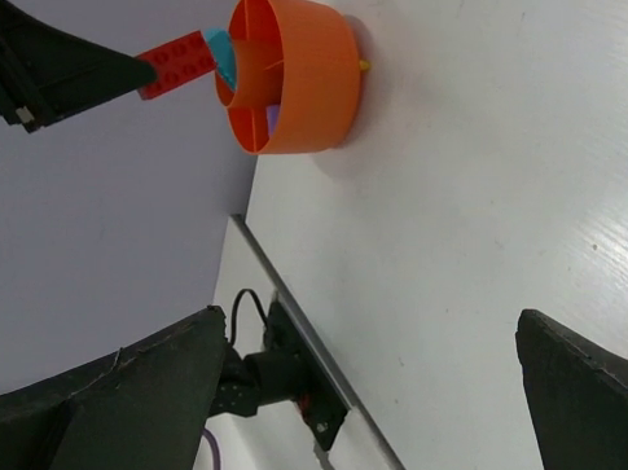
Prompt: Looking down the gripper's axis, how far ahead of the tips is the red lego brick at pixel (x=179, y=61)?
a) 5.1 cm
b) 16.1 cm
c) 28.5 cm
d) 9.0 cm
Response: c

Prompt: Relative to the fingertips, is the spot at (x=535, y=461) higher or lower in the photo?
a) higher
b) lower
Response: b

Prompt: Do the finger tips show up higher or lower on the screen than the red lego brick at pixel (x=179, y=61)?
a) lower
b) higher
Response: a

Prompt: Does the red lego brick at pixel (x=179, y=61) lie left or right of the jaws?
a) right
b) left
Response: b

